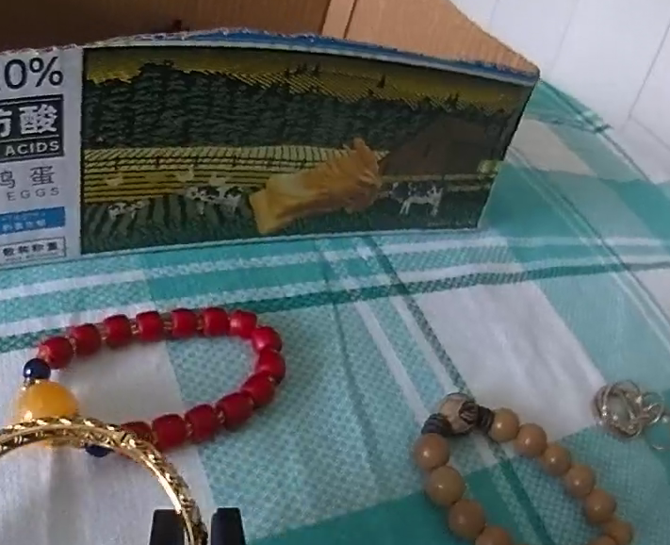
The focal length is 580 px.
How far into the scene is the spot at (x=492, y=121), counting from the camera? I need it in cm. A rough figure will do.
About 23 centimetres.
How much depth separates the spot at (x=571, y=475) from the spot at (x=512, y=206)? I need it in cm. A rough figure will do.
14 centimetres more distance.
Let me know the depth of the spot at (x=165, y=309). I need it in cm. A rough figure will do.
Estimated at 18 centimetres.
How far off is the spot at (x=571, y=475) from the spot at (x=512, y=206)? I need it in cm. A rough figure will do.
Best guess: 18 centimetres.
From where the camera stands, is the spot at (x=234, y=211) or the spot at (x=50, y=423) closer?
The spot at (x=50, y=423) is closest.
